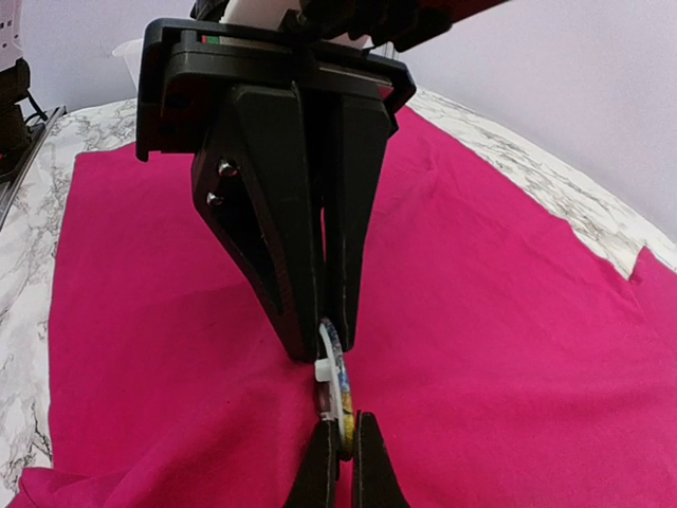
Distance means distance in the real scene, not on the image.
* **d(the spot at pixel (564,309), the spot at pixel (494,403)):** 4.6 inches
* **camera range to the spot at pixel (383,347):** 7.2 inches
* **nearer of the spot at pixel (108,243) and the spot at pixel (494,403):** the spot at pixel (494,403)
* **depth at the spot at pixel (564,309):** 8.7 inches
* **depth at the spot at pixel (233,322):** 7.7 inches
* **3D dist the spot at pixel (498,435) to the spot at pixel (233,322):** 5.9 inches
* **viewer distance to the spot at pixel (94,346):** 6.8 inches
